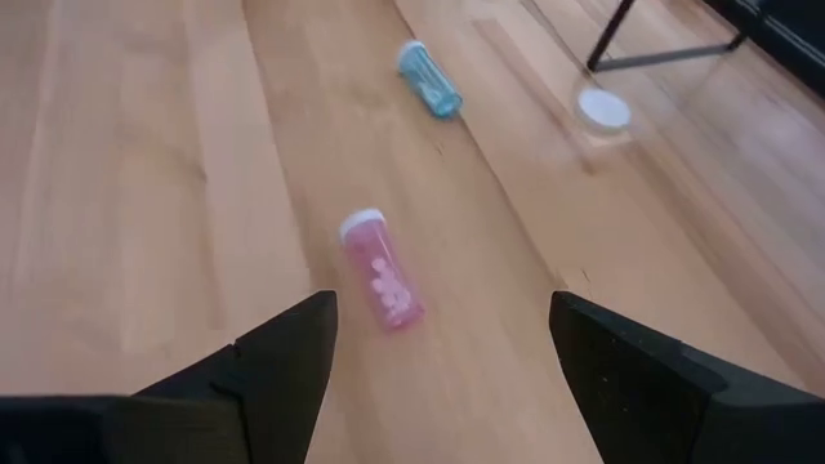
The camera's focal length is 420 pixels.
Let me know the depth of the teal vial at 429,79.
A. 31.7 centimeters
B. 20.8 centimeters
A.
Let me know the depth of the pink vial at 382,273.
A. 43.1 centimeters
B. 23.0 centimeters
B.
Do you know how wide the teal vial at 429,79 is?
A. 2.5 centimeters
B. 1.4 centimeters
A.
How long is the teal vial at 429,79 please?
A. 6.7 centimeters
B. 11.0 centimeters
A.
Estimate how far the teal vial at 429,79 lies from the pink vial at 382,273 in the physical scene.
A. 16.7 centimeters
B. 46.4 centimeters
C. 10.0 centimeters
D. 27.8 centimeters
A.
